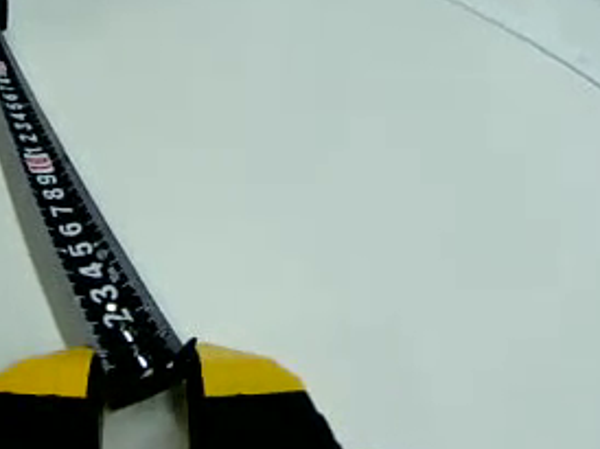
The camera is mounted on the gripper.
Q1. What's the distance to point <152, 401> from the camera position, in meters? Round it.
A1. Maybe 0.12 m.

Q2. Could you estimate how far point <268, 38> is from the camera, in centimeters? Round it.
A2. The depth is 29 cm.

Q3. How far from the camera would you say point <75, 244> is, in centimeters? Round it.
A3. 14 cm, roughly.

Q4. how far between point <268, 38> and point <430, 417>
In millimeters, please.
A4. Estimated: 248 mm.

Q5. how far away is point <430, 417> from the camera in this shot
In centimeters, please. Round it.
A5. Point <430, 417> sits about 14 cm away.

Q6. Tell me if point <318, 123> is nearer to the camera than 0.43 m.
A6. Yes

